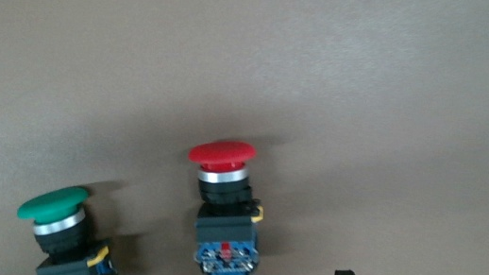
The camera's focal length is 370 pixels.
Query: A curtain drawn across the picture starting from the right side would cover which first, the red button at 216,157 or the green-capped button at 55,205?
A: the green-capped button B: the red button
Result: B: the red button
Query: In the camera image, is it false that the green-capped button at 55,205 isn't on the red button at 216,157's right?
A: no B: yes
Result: A: no
